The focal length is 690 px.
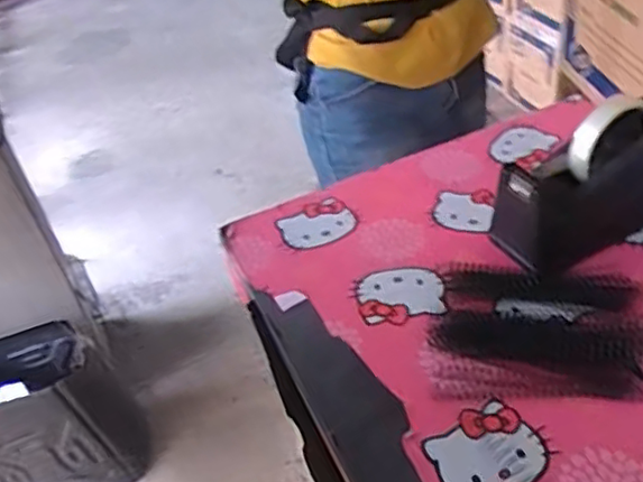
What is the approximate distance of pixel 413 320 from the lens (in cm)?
60.2

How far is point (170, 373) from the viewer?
1783mm

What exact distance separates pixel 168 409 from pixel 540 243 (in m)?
1.304

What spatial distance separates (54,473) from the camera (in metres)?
1.442

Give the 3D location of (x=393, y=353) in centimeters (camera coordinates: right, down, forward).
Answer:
(6.0, 9.4, 57.2)

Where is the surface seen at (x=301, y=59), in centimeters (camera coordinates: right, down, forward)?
(-2.9, -26.1, 100.3)

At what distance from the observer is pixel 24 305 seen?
1.452 meters

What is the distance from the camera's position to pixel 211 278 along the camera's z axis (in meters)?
2.116

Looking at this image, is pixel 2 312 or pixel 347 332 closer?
pixel 347 332

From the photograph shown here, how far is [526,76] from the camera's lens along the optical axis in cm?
236.6

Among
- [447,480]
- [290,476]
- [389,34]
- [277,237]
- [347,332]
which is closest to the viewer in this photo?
[447,480]

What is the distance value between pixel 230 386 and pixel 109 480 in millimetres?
370

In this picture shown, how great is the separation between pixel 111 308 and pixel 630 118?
5.930 ft

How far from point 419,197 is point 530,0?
178.6cm

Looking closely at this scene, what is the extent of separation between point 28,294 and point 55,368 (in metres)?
0.219

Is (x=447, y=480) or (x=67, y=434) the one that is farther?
(x=67, y=434)

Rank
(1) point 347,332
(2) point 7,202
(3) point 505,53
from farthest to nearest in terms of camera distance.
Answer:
(3) point 505,53 → (2) point 7,202 → (1) point 347,332

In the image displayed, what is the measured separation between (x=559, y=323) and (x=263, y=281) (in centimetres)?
27.7

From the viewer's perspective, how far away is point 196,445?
64.21 inches

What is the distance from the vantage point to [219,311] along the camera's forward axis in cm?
196.9

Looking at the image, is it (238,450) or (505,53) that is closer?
(238,450)

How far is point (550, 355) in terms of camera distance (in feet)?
1.769

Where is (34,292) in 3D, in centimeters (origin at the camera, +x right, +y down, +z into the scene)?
(-58.6, 10.4, 144.8)
